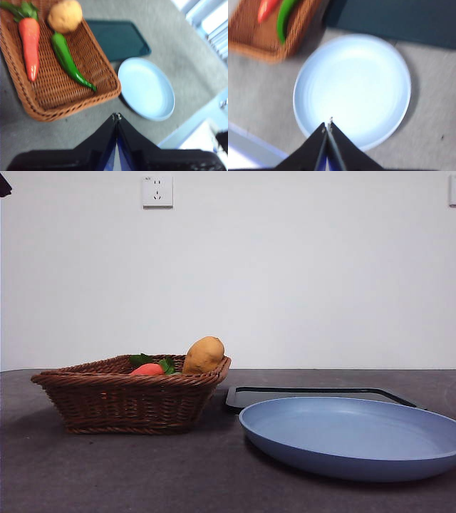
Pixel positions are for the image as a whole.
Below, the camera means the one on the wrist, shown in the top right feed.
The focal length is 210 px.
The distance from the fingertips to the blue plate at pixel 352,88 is 24.7 centimetres.
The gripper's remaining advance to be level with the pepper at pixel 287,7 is 38.1 centimetres.
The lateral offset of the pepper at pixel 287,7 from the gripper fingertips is 8.6 centimetres left.
